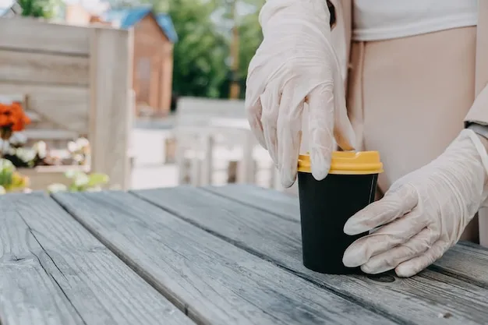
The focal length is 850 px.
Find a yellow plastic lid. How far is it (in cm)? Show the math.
Pixel: (348, 163)
Edge pixels: (298, 163), (382, 163)
Size in the image = 382 - 298 = 84 px
True size ≈ 7.9 cm
Distance from the camera = focal length · true size / size in the image = 850 · 7.9 / 84 = 79.9 cm
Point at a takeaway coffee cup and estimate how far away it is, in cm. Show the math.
Pixel: (334, 207)
Edge pixels: (313, 270), (352, 153)
Size in the image = √((352 - 313)² + (270 - 153)²) = 123 px
True size ≈ 12.0 cm
Distance from the camera = focal length · true size / size in the image = 850 · 12.0 / 123 = 82.9 cm
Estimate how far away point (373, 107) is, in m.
1.18
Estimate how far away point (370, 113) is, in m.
1.18
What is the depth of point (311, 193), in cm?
83.0
